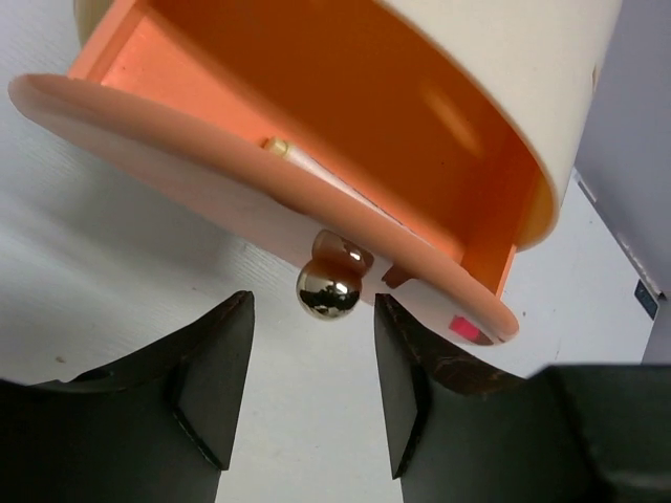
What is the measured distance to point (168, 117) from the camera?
8.9cm

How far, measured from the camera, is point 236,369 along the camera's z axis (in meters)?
0.122

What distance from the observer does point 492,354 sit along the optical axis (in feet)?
1.734

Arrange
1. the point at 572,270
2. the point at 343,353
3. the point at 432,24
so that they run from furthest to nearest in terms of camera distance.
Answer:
the point at 572,270 > the point at 343,353 > the point at 432,24

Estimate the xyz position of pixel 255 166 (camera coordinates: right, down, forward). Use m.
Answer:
(-0.016, -0.020, 0.093)

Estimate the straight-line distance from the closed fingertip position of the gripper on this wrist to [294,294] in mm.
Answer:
228

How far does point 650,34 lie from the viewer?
420 millimetres

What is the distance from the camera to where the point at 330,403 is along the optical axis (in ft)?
1.322

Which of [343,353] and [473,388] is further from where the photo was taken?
[343,353]

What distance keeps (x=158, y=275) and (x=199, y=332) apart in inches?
9.18

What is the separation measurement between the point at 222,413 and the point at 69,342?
0.236 metres

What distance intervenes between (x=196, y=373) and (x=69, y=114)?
0.066 meters

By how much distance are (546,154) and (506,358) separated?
1.544ft

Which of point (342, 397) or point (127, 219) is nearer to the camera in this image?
point (127, 219)

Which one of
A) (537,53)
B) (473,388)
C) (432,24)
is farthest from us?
(537,53)

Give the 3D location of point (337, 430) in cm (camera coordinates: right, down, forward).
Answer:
(0.9, 17.4, 40.9)

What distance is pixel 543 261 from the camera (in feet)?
1.887

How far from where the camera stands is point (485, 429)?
0.049 metres

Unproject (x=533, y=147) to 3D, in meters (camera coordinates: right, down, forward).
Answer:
(0.067, -0.035, 0.133)

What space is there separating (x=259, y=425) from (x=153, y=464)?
320 mm

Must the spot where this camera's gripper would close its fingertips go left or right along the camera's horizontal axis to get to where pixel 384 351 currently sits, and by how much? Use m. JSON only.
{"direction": "right", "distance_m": 0.022}

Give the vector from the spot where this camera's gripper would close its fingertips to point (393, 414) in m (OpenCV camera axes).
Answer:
(0.022, 0.023, -0.046)

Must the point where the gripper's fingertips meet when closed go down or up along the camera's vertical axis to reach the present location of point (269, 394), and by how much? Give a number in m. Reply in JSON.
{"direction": "down", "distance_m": 0.108}

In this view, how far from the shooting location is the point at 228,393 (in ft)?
0.367

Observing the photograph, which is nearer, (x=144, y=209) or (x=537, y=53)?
(x=537, y=53)

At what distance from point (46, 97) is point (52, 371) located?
0.841 ft

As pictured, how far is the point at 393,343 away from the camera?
0.332 ft
